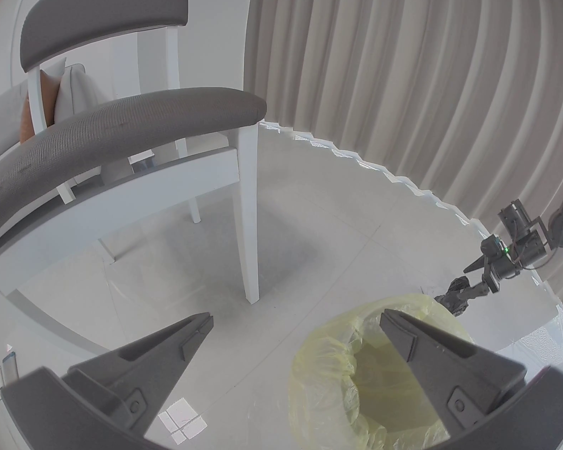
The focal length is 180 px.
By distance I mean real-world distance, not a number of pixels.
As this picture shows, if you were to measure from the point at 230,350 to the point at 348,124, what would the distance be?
1.375 meters

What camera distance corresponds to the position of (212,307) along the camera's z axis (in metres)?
0.434

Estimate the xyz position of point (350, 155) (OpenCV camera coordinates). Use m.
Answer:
(0.511, -0.521, 1.267)

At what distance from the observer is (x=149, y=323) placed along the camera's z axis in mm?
375

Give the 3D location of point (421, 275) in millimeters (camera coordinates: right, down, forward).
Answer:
(494, 184, 538)

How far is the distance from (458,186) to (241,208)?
1215 mm

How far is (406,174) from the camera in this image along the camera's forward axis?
1.040 metres

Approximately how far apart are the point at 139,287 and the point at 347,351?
0.553m

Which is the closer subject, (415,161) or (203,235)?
(203,235)

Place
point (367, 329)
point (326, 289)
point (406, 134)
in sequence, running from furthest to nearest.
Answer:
point (406, 134)
point (326, 289)
point (367, 329)

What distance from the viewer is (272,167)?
1.011 metres

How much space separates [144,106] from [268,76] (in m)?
1.780

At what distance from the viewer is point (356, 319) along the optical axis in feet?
0.669

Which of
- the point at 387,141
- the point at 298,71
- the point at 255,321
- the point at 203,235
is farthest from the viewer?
the point at 298,71

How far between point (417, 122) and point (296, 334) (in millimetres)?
1208

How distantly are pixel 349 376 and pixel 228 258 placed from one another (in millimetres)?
460

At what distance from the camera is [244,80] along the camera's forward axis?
1583 millimetres

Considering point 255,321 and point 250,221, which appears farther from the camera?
point 255,321

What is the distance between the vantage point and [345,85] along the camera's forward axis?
104.1 centimetres

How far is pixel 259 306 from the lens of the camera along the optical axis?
449 mm

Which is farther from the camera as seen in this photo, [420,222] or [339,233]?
[420,222]

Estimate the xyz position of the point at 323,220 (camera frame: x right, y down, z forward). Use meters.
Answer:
(0.166, -0.016, 0.709)

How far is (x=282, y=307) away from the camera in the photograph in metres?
0.451
